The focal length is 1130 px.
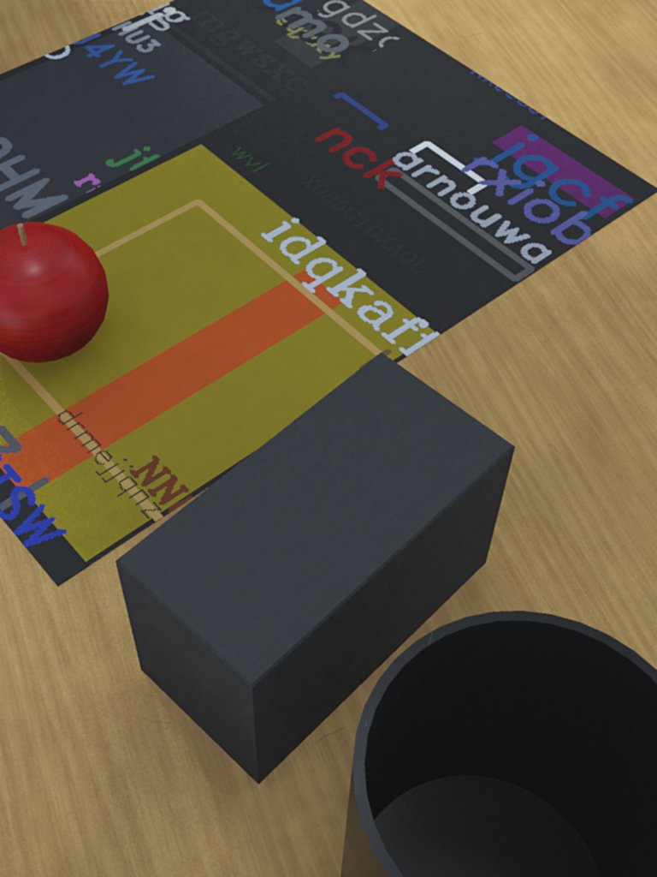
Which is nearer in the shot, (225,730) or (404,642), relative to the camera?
(225,730)

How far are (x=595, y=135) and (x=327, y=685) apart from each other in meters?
0.378

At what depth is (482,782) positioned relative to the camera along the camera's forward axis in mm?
394

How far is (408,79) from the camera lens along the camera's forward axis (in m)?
0.654

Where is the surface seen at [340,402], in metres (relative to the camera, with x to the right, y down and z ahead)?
(0.004, -0.013, 0.402)

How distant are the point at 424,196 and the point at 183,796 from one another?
1.101 feet

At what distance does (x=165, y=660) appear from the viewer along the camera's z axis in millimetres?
387

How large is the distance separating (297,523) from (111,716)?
108 millimetres

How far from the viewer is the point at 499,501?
16.40 inches

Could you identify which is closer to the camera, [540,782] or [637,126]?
[540,782]

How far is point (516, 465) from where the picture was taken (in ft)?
1.589

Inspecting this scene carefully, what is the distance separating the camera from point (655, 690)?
299 mm

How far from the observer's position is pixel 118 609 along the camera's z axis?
43.7cm

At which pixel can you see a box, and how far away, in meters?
(314, 560), 0.361 meters

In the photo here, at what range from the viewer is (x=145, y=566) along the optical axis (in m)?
0.358

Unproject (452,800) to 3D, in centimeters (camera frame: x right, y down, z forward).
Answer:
(4.3, 12.5, 38.9)

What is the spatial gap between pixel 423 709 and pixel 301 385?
0.204m

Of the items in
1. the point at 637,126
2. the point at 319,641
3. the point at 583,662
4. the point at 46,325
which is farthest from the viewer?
the point at 637,126
